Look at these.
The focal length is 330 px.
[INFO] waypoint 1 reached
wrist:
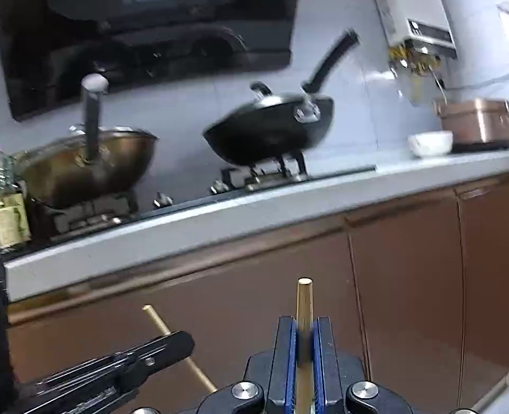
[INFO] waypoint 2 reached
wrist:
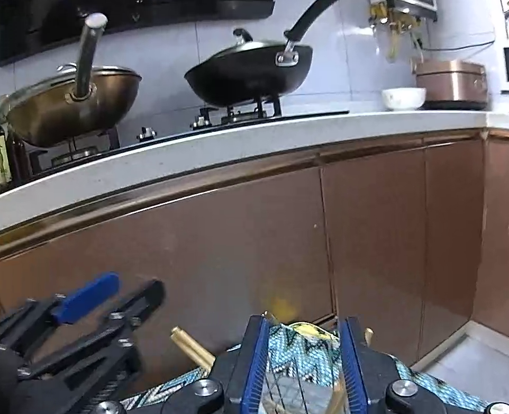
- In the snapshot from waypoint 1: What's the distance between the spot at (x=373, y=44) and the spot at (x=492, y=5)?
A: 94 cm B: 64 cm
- B: 64 cm
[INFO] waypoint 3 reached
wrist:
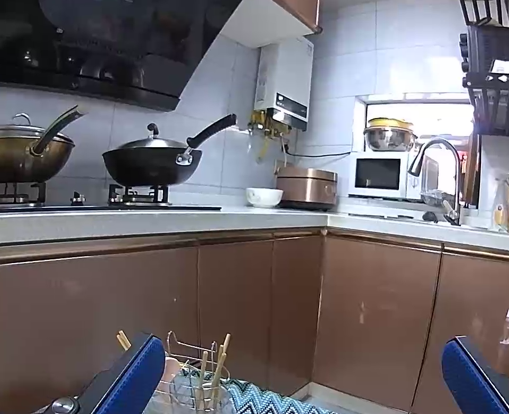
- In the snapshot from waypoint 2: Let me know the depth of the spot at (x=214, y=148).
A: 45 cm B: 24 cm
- A: 45 cm
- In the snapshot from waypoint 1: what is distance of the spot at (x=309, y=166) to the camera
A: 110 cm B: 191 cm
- A: 110 cm
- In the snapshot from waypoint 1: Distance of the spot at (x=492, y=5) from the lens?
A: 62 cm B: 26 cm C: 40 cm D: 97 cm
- D: 97 cm
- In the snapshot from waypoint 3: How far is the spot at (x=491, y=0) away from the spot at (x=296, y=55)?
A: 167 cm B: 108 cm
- B: 108 cm
